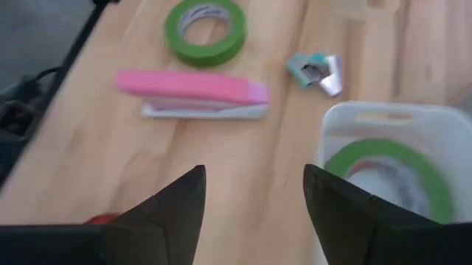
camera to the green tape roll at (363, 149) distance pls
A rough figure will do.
25 cm
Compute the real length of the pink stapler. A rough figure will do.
16 cm
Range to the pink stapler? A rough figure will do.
27 cm
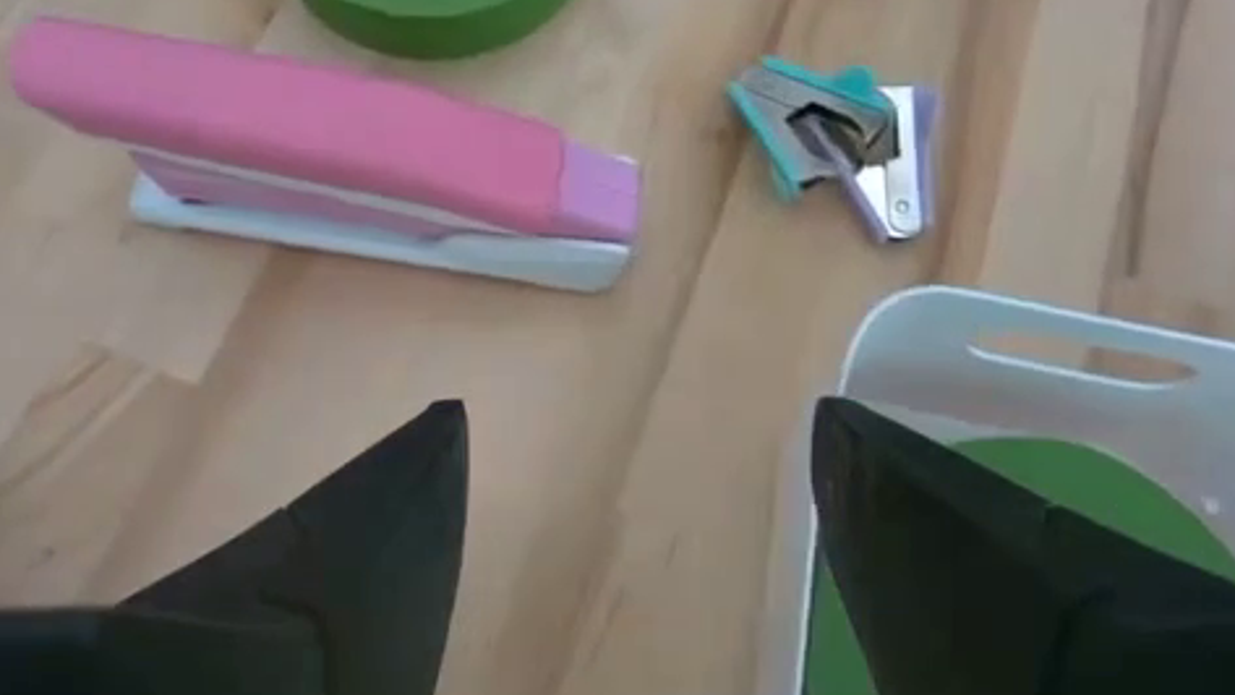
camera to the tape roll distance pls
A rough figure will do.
30 cm
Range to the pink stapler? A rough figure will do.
23 cm
